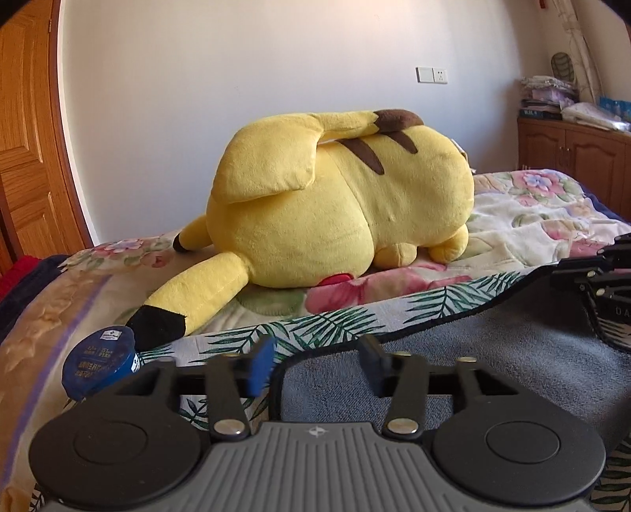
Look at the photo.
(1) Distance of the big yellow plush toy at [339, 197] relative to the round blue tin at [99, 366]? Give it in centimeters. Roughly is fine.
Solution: about 31 cm
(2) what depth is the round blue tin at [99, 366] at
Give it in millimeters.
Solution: about 153 mm
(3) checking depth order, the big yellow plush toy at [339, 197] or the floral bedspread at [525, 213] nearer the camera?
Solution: the big yellow plush toy
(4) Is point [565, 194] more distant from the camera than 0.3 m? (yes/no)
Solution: yes
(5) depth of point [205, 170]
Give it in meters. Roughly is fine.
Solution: about 1.28 m
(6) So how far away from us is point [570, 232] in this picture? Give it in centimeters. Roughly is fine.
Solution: about 42 cm
